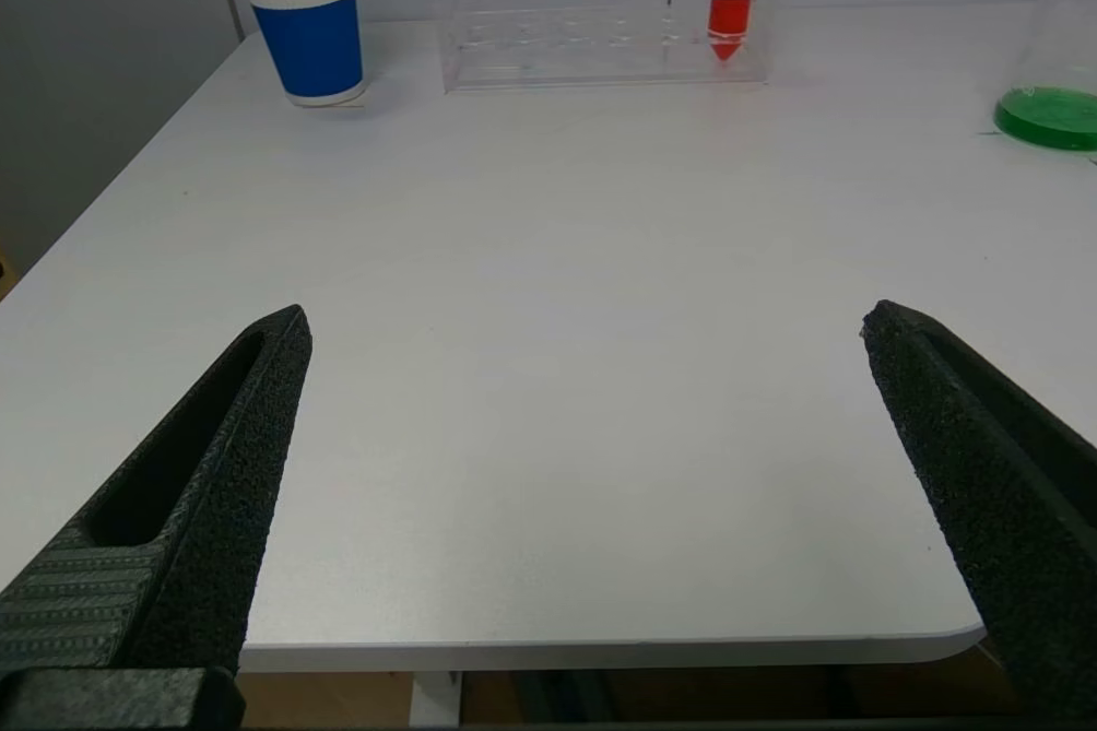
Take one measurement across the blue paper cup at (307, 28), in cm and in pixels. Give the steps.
True size ≈ 6.4 cm
Opposite edges: (263, 33), (358, 24)
Size in pixels = sqrt((358 - 263)^2 + (33 - 24)^2) = 95 px
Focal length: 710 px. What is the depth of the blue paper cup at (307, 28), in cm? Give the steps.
Depth = focal length * true size / size in pixels = 710 * 6.4 / 95 = 47.8 cm
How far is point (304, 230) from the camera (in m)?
0.389
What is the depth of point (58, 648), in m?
0.063
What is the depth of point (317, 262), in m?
0.365
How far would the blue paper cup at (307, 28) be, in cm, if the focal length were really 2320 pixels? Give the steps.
Depth = focal length * true size / size in pixels = 2320 * 6.4 / 95 = 156.3 cm
